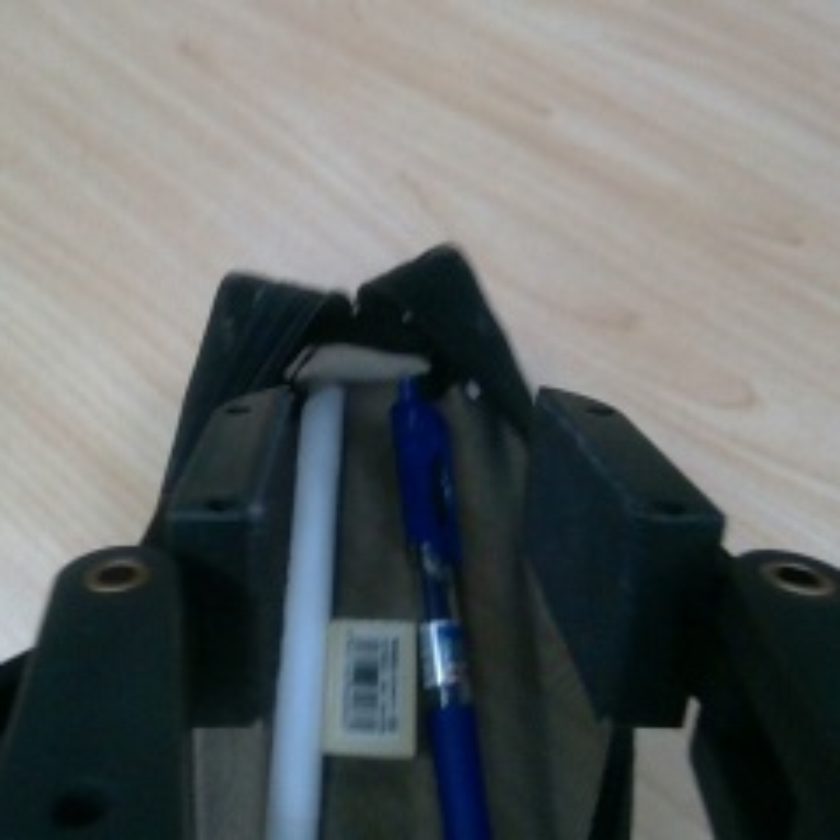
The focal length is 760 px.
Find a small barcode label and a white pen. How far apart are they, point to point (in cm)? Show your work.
Small barcode label: at (376, 687), depth: about 19.0 cm
White pen: at (309, 579), depth: about 19.9 cm
Offset across the image: about 3.0 cm
Depth offset = 19.9 - 19.0 = 0.9 cm
Total distance = sqrt(offset across the image^2 + depth offset^2) = sqrt(3.0^2 + 0.9^2) = 3.1 cm
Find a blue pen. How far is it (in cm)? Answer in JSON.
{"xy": [435, 579], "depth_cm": 20.3}
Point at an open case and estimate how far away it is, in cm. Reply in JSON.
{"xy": [365, 334], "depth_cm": 19.8}
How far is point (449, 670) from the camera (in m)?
0.19
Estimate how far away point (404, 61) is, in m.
0.30
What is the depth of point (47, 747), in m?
0.05
